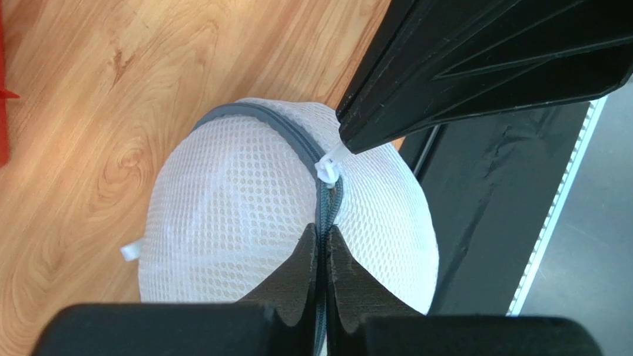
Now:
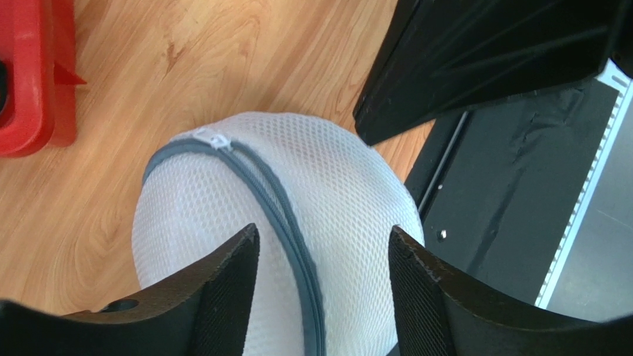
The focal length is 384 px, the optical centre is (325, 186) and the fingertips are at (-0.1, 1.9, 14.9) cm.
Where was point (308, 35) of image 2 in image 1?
[272, 41]
